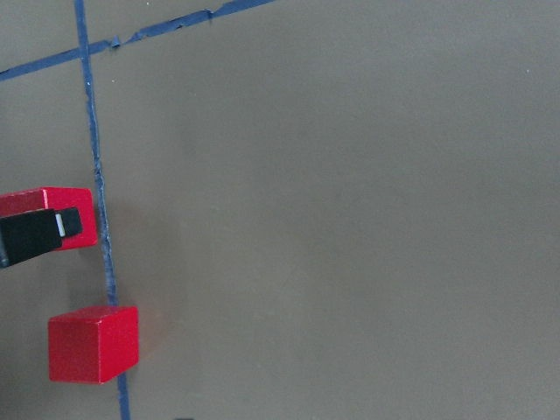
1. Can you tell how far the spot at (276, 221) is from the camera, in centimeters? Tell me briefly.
32.9 cm or so.
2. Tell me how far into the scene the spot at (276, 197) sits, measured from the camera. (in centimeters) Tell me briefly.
Somewhere near 32.9 cm.
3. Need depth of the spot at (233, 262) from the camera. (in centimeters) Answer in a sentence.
The depth is 33.7 cm.
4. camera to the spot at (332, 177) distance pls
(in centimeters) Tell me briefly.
Maybe 31.8 cm.
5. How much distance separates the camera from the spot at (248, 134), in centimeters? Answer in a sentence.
That's 33.6 cm.
